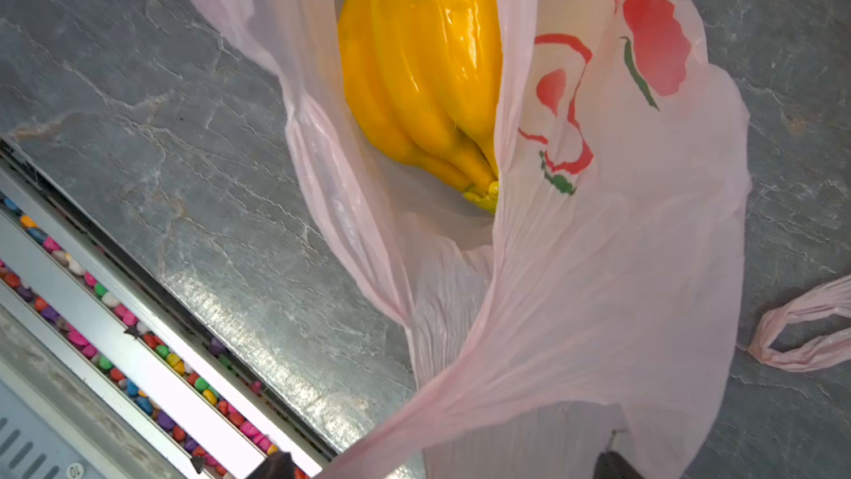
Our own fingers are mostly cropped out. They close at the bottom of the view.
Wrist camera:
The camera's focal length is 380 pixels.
Please say distance from gripper finger tip until the banana at (424,118).
15.0 cm
